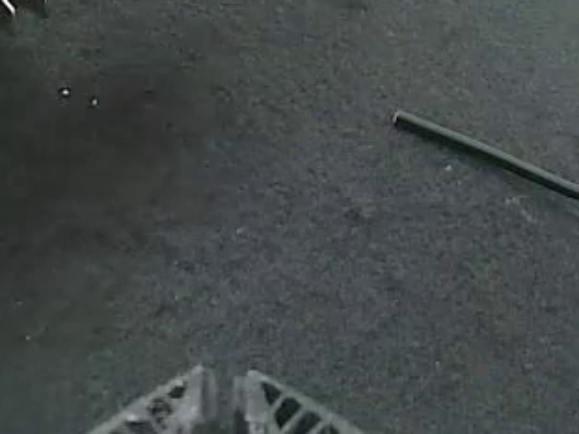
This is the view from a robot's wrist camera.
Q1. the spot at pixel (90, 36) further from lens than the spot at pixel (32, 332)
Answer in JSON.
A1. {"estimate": true}

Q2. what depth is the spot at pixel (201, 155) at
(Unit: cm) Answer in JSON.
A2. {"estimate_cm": 23.0}

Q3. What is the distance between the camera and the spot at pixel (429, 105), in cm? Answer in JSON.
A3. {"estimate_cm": 26.7}

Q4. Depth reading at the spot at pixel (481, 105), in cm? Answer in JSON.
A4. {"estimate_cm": 27.3}

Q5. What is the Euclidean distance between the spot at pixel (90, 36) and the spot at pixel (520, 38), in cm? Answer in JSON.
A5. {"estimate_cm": 14.8}

